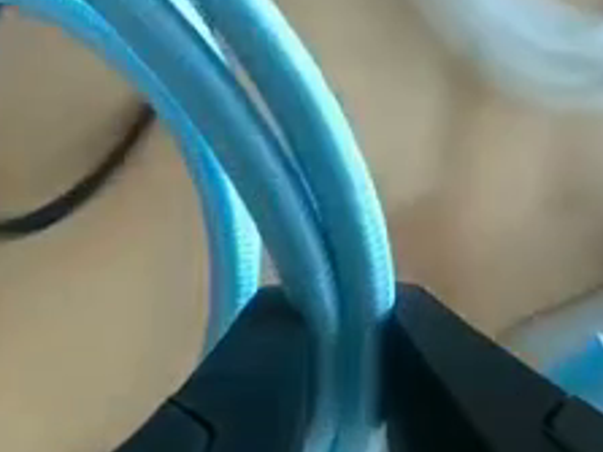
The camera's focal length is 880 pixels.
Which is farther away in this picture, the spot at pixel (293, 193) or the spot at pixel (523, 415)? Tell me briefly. That's the spot at pixel (293, 193).
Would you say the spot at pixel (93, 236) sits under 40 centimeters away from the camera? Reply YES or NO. YES
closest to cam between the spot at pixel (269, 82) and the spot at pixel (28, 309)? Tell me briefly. Looks like the spot at pixel (269, 82).
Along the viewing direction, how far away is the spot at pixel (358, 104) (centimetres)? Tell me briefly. That's 26.3 centimeters.
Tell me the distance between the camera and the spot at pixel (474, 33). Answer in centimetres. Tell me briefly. Depth: 27.4 centimeters.
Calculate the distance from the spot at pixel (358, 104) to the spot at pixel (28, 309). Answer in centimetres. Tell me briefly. Straight line: 11.1 centimeters.
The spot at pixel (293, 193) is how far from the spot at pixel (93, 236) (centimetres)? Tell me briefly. Close to 15.6 centimeters.
